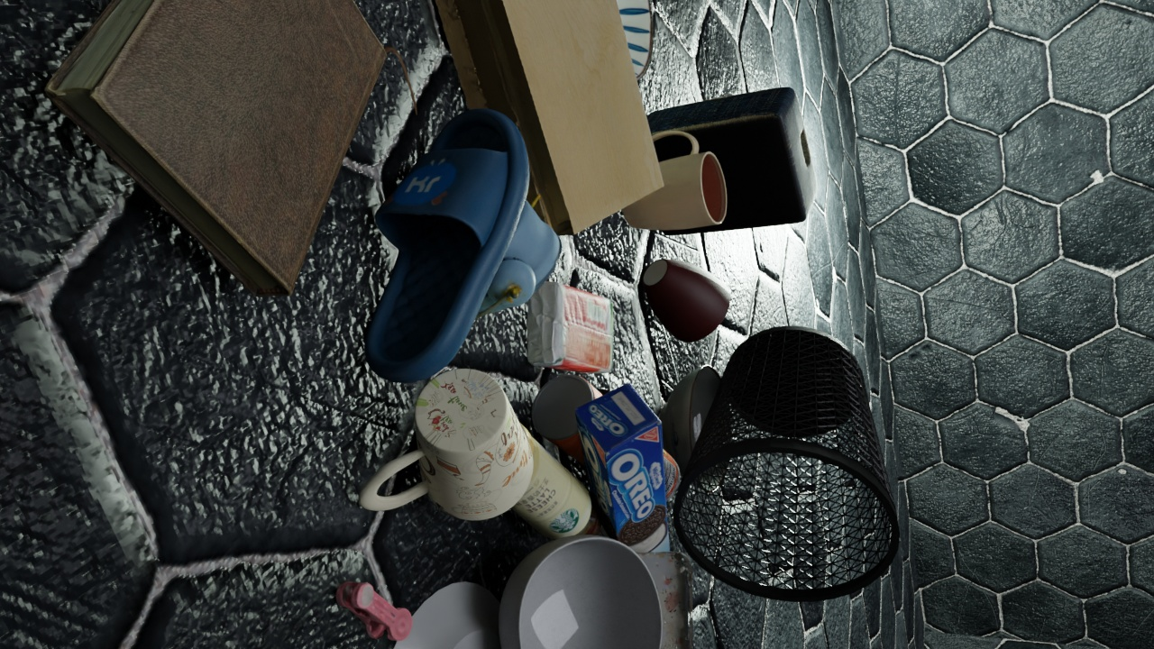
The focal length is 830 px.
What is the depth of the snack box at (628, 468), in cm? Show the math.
Opposite edges: (612, 390), (645, 553)
True size parallel to the image plane ≈ 15.0 cm
Apparent size = √((645 − 612)² + (553 − 390)²) = 166 px
Distance from the camera = focal length × true size ÷ apparent size = 830 × 15.0 ÷ 166 = 75.0 cm
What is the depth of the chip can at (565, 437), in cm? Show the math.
Opposite edges: (540, 389), (674, 493)
True size parallel to the image plane ≈ 16.5 cm
Apparent size = √((674 − 540)² + (493 − 389)²) = 170 px
Distance from the camera = focal length × true size ÷ apparent size = 830 × 16.5 ÷ 170 = 80.6 cm
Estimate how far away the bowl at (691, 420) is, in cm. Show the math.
Opposite edges: (701, 368), (664, 456)
True size parallel to the image plane ≈ 11.6 cm
Apparent size = √((701 − 664)² + (456 − 368)²) = 95 px
Distance from the camera = focal length × true size ÷ apparent size = 830 × 11.6 ÷ 95 = 101.3 cm
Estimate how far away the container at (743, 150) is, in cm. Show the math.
Opposite edges: (658, 160), (805, 135)
True size parallel to the image plane ≈ 17.7 cm
Apparent size = √((805 − 658)² + (160 − 135)²) = 149 px
Distance from the camera = focal length × true size ÷ apparent size = 830 × 17.7 ÷ 149 = 98.6 cm
